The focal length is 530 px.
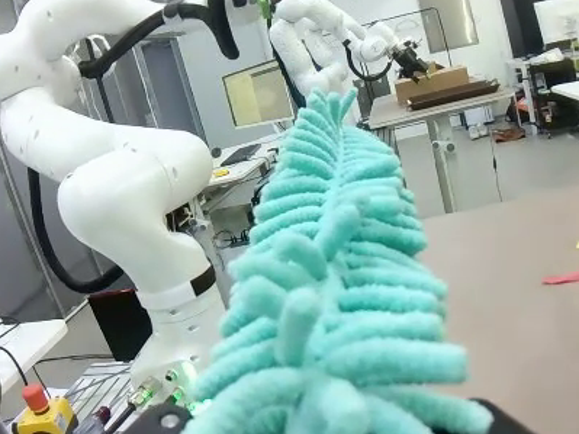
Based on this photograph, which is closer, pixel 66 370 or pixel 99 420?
pixel 99 420

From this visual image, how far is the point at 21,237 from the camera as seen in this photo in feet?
12.193

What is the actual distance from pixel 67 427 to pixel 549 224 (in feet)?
2.597

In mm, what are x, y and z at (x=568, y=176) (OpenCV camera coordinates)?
(1961, -281, 3323)

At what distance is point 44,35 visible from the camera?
700 millimetres

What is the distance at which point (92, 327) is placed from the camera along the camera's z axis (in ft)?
11.389

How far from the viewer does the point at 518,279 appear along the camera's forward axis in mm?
567

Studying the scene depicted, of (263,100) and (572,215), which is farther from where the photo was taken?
(263,100)

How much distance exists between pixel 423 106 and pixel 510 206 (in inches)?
53.86

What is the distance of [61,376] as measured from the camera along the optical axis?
105.41 inches

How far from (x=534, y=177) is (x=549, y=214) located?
313.5 cm

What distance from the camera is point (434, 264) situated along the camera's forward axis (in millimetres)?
679

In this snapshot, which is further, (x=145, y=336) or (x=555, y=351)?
(x=145, y=336)

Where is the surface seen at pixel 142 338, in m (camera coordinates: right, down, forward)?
(-0.655, 0.544, 2.234)

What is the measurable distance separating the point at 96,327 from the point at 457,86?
110.00 inches

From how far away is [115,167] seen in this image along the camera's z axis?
64.5cm

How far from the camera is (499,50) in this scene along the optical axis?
557.9 cm
